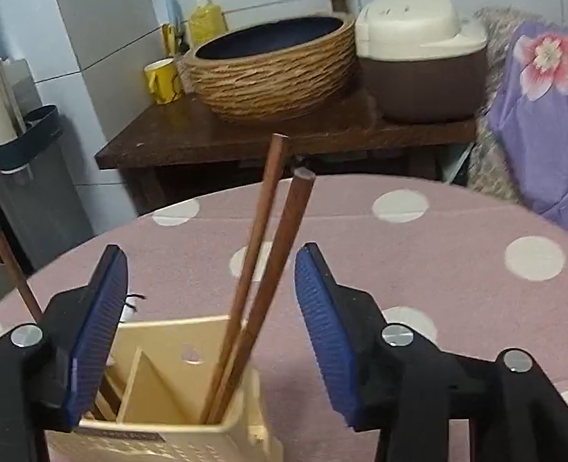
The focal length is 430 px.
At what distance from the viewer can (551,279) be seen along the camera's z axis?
37.7cm

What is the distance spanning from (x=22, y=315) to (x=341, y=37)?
707mm

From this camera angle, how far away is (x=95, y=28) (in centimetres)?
84.6

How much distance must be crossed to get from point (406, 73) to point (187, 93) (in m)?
0.668

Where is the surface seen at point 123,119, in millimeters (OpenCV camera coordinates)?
(-397, -270, 975)

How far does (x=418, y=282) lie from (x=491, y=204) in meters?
0.156

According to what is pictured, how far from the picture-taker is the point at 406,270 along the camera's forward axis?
0.444 meters

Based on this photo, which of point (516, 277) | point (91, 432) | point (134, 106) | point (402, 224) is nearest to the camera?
point (91, 432)

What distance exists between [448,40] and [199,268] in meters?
0.493

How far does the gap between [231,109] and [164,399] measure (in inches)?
25.74

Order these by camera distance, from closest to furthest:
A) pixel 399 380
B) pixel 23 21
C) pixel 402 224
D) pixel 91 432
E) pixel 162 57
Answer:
pixel 399 380 → pixel 91 432 → pixel 402 224 → pixel 23 21 → pixel 162 57

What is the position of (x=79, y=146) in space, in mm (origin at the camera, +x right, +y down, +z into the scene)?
(-501, -199, 948)

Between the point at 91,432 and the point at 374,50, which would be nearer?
the point at 91,432

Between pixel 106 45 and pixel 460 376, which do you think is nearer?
pixel 460 376

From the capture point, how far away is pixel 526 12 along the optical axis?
901 millimetres

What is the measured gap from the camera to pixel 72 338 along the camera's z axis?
85 millimetres

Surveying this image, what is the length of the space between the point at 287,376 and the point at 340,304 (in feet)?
0.945

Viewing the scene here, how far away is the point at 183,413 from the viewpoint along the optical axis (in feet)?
0.920

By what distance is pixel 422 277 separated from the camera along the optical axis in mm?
430

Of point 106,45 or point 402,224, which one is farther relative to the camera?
point 106,45

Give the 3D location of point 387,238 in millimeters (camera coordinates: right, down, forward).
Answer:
(120, 11, 489)

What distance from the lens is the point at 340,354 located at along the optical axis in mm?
95

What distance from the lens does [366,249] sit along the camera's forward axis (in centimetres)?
48.2
